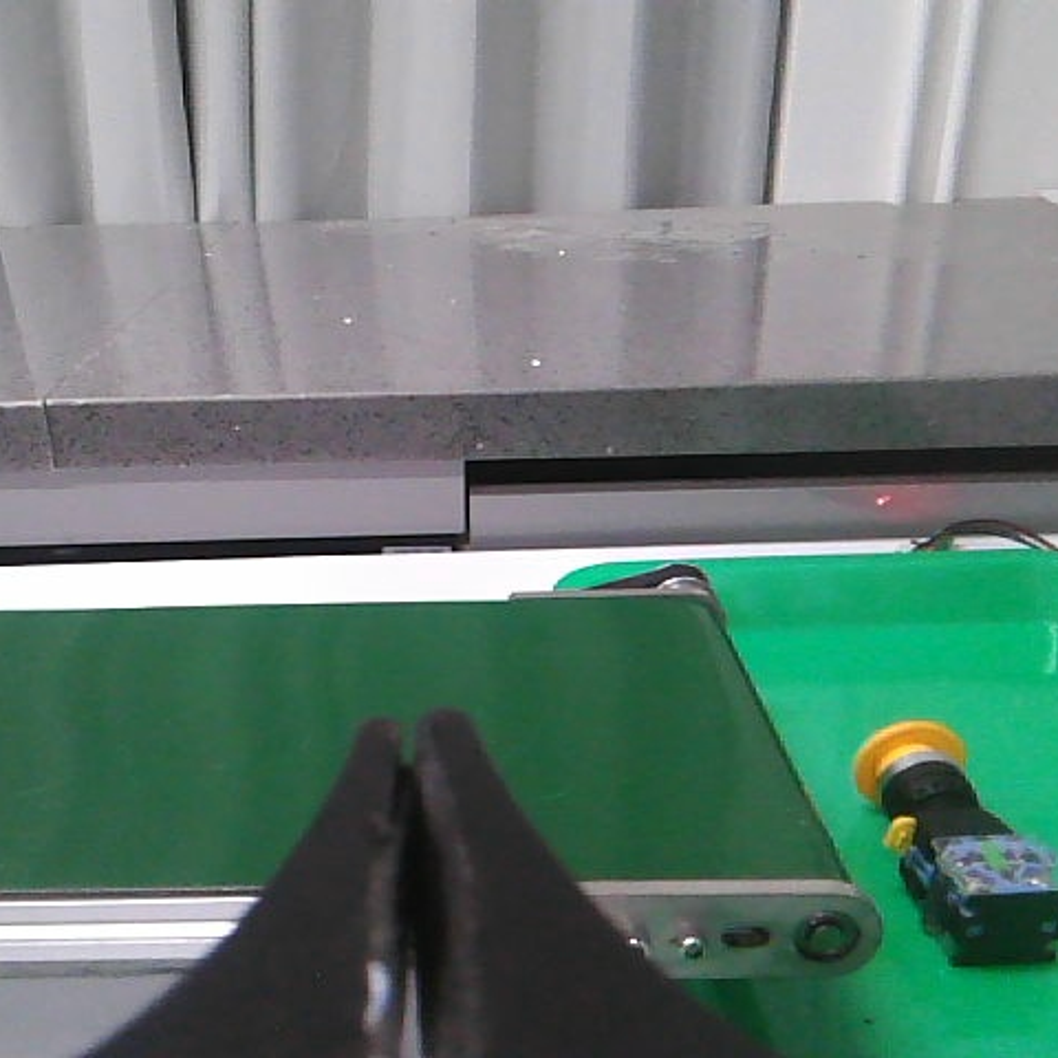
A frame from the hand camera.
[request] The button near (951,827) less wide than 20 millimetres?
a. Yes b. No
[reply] b. No
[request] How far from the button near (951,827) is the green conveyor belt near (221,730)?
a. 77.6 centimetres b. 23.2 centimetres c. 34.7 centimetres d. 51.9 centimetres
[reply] b. 23.2 centimetres
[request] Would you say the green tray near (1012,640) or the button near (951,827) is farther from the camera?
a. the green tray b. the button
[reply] a. the green tray
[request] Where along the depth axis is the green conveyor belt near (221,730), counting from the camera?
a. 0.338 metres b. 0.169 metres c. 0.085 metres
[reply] a. 0.338 metres
